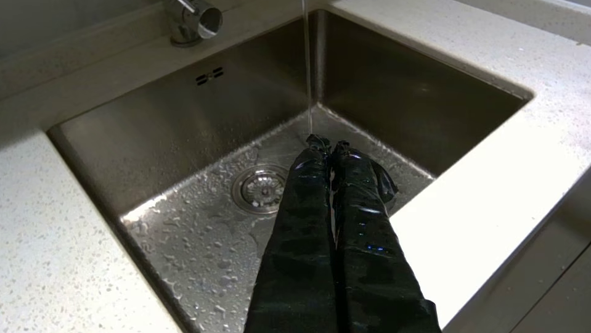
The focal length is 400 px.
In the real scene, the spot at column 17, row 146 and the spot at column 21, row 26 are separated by 17 cm, point to point.
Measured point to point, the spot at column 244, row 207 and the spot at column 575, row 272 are 50 cm apart.
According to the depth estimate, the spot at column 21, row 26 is 52 cm from the camera.
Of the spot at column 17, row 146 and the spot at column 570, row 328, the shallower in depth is the spot at column 17, row 146.
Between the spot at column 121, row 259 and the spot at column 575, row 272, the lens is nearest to the spot at column 121, row 259.
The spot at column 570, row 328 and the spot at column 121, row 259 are 70 cm apart.
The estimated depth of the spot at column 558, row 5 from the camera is 60 cm.
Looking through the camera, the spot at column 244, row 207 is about 64 cm away.
